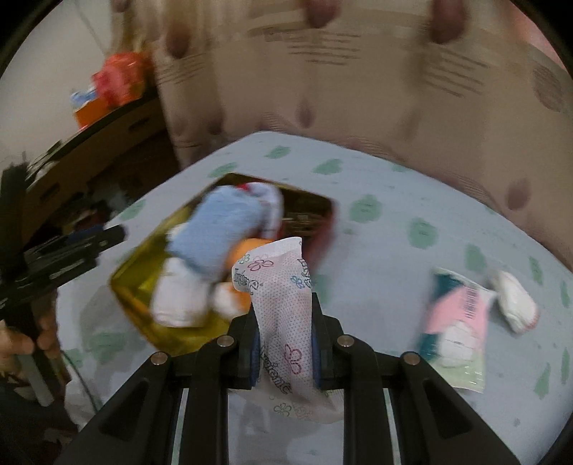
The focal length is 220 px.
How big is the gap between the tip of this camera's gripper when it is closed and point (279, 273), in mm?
35

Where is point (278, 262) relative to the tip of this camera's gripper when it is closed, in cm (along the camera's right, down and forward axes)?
(-0.5, -2.7, -2.0)

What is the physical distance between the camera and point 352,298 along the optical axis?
0.22 metres

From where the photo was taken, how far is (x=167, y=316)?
0.18m

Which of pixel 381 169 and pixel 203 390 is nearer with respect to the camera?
pixel 203 390

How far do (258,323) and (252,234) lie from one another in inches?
6.09

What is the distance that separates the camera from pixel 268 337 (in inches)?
3.54

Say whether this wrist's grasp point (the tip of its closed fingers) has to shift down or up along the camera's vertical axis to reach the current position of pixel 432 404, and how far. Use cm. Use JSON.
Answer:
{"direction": "down", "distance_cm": 1.7}

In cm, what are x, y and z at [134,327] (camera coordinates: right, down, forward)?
(-18.0, 10.1, 20.2)

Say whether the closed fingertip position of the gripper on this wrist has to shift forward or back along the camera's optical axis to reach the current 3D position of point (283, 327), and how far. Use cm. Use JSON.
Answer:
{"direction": "back", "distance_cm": 4.0}

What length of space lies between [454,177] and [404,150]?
11.6 centimetres

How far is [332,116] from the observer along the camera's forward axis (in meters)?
0.42

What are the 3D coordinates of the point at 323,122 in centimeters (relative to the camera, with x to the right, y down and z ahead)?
(8.7, -27.7, 44.8)

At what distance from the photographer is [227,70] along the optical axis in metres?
0.43

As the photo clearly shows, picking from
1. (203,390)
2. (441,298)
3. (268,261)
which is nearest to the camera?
(203,390)

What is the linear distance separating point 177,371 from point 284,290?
0.06 m

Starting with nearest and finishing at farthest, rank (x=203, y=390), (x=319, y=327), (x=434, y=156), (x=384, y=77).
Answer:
(x=203, y=390) < (x=319, y=327) < (x=384, y=77) < (x=434, y=156)

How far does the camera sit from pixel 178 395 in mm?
61

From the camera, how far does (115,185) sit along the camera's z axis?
788 mm

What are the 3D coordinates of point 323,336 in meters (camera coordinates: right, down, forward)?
(0.015, 0.037, 0.080)

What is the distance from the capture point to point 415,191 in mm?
338

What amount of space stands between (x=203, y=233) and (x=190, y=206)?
0.305ft

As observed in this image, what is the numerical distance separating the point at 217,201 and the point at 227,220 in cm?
2.9

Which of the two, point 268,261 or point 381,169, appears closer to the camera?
point 268,261

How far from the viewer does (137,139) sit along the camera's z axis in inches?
24.76

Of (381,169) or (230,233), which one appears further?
(381,169)

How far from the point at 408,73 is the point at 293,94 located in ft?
0.91
